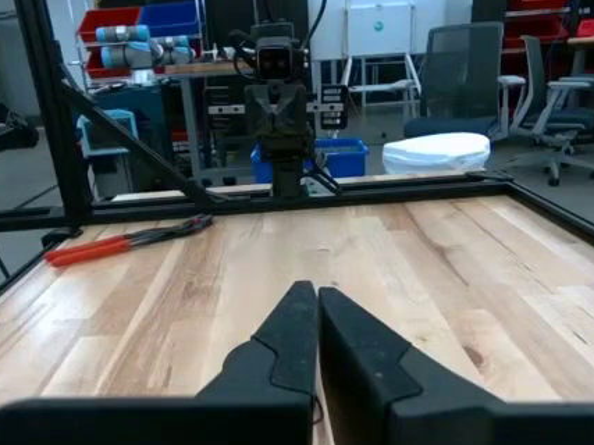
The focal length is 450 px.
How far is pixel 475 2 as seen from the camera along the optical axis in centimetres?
435.2

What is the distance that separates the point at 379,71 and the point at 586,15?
1.912 meters

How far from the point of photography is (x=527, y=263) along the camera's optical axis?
0.525 m

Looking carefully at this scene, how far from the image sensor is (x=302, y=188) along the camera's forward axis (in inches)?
30.50

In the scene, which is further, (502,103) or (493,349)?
(502,103)

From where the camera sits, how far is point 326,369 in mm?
90

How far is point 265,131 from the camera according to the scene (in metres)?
0.702

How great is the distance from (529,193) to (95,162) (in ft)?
8.128

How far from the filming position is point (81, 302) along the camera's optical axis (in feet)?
1.630

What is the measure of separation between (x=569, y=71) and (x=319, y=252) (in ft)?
14.082

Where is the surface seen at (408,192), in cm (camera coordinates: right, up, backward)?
(18.4, 5.0, -76.3)

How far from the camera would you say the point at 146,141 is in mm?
2508

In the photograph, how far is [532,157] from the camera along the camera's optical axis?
3626 mm

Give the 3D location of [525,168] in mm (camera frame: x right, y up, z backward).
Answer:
(1854, 436, -3757)

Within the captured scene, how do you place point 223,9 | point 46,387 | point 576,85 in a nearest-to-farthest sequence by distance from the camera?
point 46,387 → point 576,85 → point 223,9

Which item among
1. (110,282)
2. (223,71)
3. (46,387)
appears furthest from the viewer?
(223,71)

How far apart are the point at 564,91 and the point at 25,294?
143.93 inches

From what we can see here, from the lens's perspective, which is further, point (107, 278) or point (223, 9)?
point (223, 9)

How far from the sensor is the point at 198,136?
2726 mm

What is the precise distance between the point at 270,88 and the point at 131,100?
207.0 centimetres

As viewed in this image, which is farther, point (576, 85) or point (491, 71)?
point (576, 85)

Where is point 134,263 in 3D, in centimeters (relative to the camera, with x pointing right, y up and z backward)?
(-21.7, -5.5, -58.8)

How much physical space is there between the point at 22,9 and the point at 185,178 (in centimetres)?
33.7
